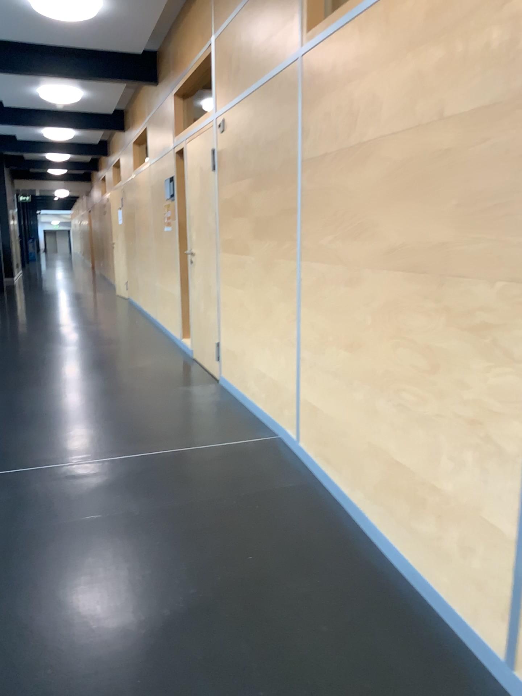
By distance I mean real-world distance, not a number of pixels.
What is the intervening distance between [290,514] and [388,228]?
4.42ft

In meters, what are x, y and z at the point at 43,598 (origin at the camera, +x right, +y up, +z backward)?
(-0.77, -0.92, -2.05)

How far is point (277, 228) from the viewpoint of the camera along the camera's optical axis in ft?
10.7

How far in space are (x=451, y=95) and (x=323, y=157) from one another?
925 millimetres

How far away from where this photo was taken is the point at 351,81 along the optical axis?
239cm

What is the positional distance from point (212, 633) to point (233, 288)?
2.68 metres

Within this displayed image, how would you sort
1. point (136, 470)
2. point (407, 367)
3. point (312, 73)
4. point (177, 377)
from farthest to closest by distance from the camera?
point (177, 377) → point (136, 470) → point (312, 73) → point (407, 367)

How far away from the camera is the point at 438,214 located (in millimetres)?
1897

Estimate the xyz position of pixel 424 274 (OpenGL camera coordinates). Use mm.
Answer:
(567, 227, -1990)

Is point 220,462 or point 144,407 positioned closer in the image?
point 220,462

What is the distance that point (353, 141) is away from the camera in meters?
2.40

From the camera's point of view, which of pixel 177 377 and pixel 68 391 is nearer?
pixel 68 391

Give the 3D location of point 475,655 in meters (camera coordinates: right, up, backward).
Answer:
(0.68, -1.00, -1.82)

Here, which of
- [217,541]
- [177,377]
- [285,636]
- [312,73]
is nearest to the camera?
[285,636]

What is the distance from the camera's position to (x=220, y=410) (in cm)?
401

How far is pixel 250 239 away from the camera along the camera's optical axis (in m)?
3.75

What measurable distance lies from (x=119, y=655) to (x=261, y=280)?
2.29 meters

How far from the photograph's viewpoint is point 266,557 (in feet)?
7.64

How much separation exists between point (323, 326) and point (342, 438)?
21.3 inches

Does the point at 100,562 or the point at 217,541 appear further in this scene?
the point at 217,541

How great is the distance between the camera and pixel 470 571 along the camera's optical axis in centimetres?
185

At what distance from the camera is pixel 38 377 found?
474 centimetres

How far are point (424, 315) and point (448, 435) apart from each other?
42cm
